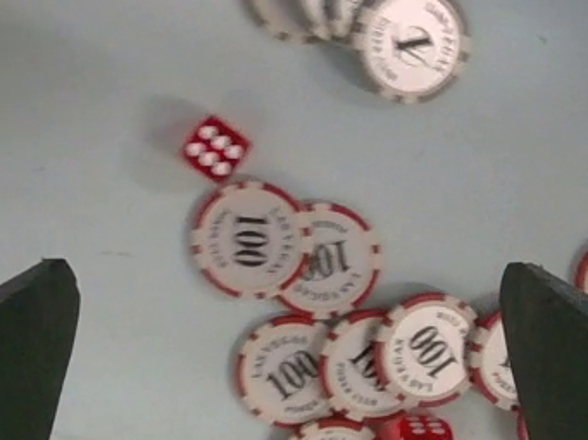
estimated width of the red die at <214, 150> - 0.018 m
